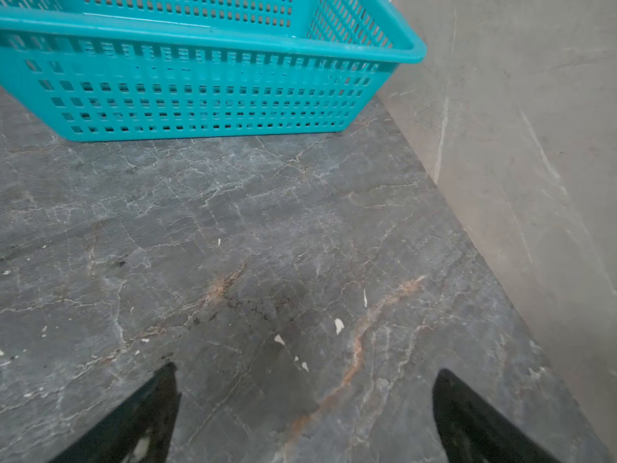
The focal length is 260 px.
| distance camera to the teal basket located at [193, 80] | 19 centimeters. |
| the point at [171, 272] camera distance | 19 centimeters. |
| est. distance the point at [57, 21] to the teal basket located at [193, 80] | 7 centimeters. |
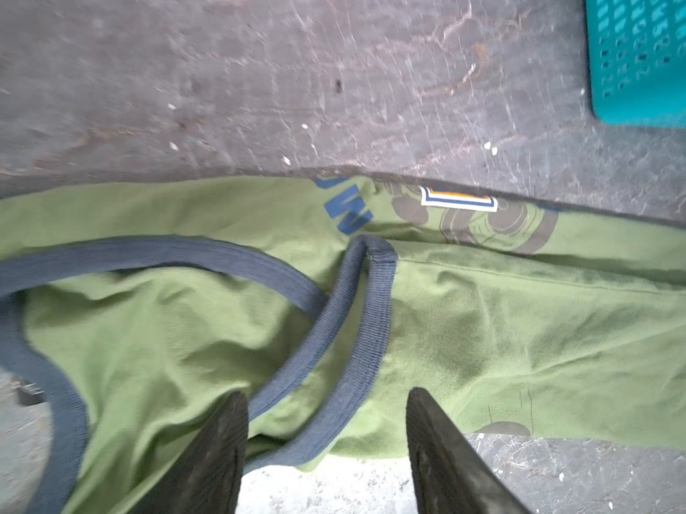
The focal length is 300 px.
| distance camera to the teal basket located at [662, 82] | 21 centimeters. |
| the point at [648, 445] camera distance | 28 centimeters. |
| est. distance the teal basket located at [662, 82] to the point at [538, 115] | 7 centimeters. |
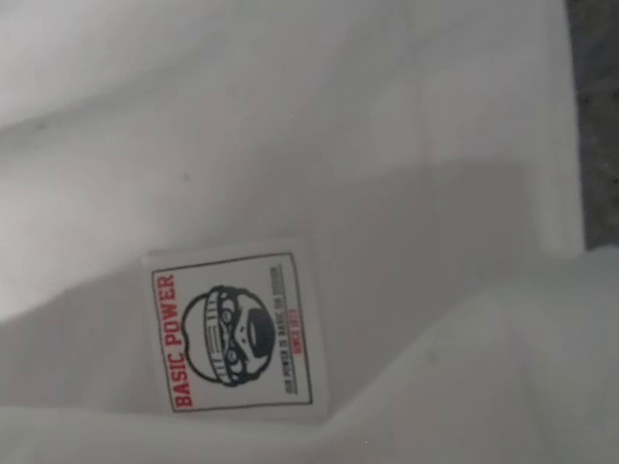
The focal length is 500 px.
| distance camera to the rectangular label located at [237, 330] | 12 centimeters. |
| the point at [185, 275] camera distance | 12 centimeters. |
| est. distance the point at [108, 201] to the rectangular label located at [237, 330] | 4 centimeters. |
